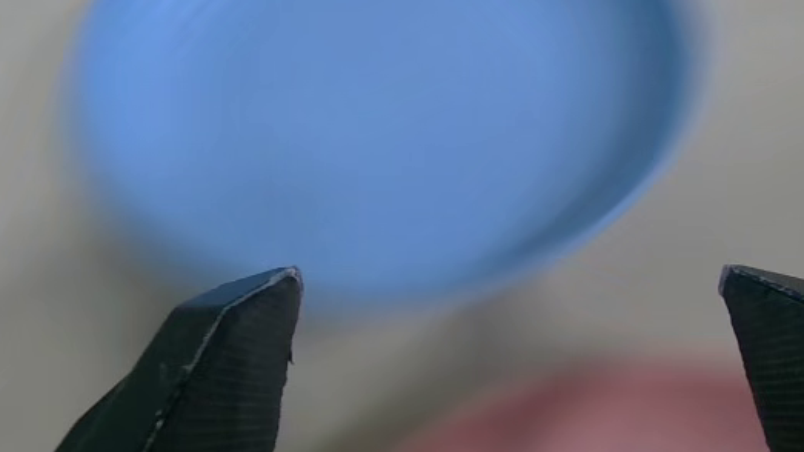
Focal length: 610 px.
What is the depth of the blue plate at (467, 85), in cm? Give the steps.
Real size ≈ 18.9 cm
Endpoints: (76, 85), (694, 85)
Apparent size = 694 - 76 = 618 px
Distance from the camera = focal length · real size / apparent size = 610 · 18.9 / 618 = 18.7 cm
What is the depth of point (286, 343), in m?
0.095
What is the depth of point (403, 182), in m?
0.178
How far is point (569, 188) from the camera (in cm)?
16.9
